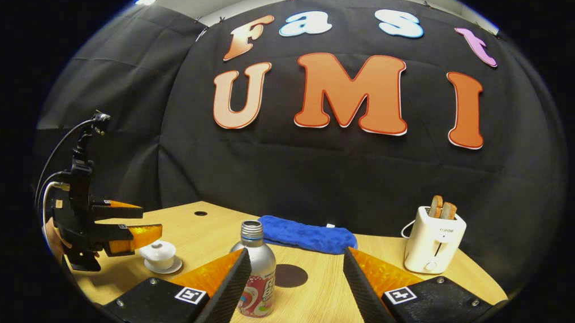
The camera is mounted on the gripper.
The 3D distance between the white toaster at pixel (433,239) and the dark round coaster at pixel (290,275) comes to 32.9 centimetres.
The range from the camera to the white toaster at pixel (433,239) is 26.9 centimetres.
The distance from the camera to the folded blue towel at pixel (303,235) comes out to 45.4 centimetres.
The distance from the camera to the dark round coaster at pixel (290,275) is 30.1 centimetres.
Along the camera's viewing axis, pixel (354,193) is 52.4 centimetres out.
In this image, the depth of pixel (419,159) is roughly 44.3 centimetres.
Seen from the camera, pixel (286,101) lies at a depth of 57.5 centimetres.
